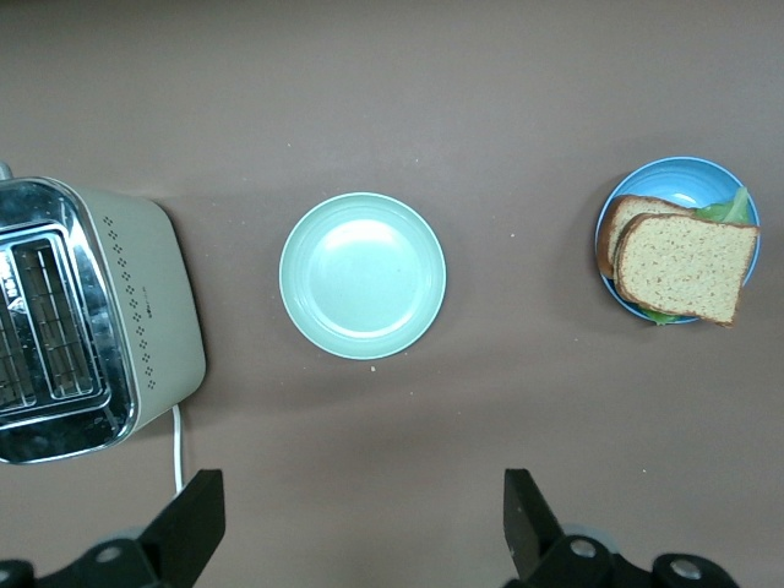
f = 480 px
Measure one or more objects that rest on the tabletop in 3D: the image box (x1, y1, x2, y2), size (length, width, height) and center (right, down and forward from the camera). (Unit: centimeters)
mint green plate: [279, 192, 446, 360]; [19.4, 19.4, 1.9]; [-3.5, -2.0, 57.9] cm

